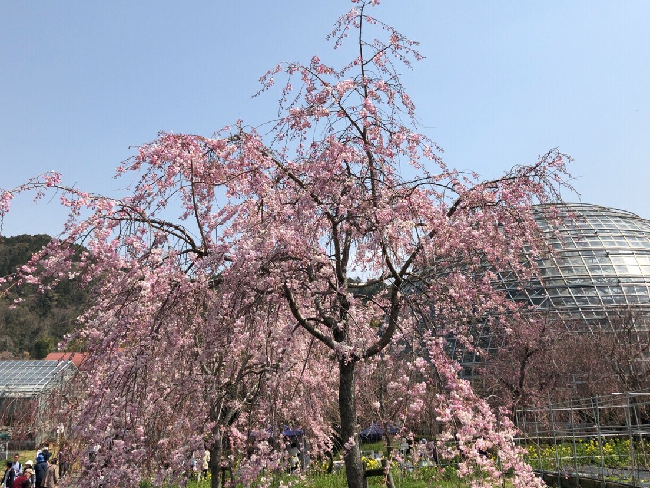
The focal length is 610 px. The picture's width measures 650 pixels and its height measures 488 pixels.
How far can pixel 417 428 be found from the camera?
863 centimetres

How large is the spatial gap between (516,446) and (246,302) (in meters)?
3.82

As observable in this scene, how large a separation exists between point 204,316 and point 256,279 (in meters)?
1.23

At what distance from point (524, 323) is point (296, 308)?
5.25 metres

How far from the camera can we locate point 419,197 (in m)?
7.76

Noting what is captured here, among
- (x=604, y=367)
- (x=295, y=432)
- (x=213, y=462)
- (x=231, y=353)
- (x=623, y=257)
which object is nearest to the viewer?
(x=231, y=353)

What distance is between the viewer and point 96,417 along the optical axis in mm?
7569

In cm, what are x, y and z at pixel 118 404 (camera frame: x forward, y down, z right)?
(788, 206, -267)

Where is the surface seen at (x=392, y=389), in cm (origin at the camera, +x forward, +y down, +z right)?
(834, 198, 92)

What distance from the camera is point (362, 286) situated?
848cm

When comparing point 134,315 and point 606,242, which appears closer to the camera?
point 134,315

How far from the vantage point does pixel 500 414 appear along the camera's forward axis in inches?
300

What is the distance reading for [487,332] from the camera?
132ft

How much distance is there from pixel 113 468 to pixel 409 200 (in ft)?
15.8

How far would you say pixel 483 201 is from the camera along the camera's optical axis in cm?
765

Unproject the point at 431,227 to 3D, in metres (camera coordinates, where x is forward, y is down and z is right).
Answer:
(7.75, -0.21, 1.35)

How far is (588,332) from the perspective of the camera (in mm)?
28405

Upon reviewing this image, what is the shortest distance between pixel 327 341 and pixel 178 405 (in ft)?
6.44

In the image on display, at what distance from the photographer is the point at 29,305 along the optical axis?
7238 centimetres

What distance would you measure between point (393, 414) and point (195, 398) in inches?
100

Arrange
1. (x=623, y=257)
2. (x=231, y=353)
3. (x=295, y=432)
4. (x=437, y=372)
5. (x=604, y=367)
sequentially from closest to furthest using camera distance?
(x=437, y=372), (x=231, y=353), (x=295, y=432), (x=604, y=367), (x=623, y=257)

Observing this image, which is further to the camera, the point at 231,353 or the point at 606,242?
the point at 606,242

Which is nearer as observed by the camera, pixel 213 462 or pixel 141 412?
pixel 141 412
